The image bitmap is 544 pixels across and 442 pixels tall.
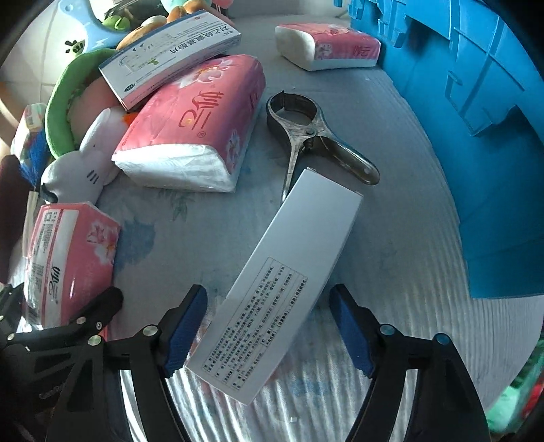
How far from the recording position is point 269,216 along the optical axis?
0.137m

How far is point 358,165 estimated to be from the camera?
0.129 m

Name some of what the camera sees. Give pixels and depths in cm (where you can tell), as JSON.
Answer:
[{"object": "white-and-blue medicine box", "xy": [169, 54]}, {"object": "blue plastic container", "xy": [476, 119]}, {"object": "long white box", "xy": [279, 289], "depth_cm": 9.9}, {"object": "metal spring clamp", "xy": [306, 135], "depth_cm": 13.2}]

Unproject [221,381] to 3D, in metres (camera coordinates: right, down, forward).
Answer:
(-0.024, 0.076, 0.085)

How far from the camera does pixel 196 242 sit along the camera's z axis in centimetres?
13.4

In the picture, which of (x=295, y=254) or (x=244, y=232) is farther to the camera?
(x=244, y=232)

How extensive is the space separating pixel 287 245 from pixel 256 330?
0.147 ft

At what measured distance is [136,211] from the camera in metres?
0.146

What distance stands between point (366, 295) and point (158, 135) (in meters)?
0.158

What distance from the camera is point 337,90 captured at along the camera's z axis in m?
0.179

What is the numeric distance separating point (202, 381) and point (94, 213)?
13.3 centimetres

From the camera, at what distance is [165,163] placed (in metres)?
0.109

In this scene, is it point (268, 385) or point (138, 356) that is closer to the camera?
point (138, 356)

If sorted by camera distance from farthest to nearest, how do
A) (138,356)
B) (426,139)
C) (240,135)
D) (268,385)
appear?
(426,139), (240,135), (268,385), (138,356)

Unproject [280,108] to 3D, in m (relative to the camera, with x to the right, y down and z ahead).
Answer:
(0.011, -0.107, 0.159)

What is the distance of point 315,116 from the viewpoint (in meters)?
0.140

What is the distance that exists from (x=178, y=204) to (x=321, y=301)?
11.8 cm

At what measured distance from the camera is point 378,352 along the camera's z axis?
59 millimetres
